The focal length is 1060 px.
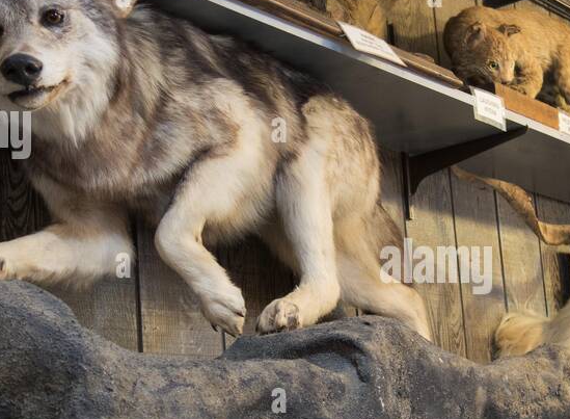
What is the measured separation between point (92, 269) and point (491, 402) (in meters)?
0.78

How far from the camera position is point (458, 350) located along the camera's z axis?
2.89 m

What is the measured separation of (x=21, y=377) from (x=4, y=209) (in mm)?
677

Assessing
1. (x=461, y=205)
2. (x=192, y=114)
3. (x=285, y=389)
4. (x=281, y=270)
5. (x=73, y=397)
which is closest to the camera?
(x=73, y=397)

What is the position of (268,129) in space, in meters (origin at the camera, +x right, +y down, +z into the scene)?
(-0.03, -0.15, 2.10)

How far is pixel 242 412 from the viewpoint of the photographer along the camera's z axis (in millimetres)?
1558

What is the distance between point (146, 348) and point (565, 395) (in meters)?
0.87

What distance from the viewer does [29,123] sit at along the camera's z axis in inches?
72.3

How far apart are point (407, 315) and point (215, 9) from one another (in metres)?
0.79

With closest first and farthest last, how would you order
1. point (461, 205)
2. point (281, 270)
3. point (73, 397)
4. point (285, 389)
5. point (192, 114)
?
point (73, 397), point (285, 389), point (192, 114), point (281, 270), point (461, 205)

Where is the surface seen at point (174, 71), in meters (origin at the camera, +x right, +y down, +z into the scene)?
(-0.19, -0.24, 1.96)

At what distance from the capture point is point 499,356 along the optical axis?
3.01 metres

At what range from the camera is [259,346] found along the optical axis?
5.84 feet

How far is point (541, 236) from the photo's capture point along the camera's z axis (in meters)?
3.06

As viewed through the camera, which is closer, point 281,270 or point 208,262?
point 208,262

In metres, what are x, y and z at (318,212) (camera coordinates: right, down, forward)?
(0.07, 0.01, 2.13)

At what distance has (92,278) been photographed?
191cm

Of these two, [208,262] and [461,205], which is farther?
[461,205]

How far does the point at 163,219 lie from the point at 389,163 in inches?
42.1

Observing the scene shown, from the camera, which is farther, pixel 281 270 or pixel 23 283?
pixel 281 270

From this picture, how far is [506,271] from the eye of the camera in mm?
3190

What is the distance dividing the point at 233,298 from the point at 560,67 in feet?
5.58

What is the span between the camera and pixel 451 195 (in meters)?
3.07
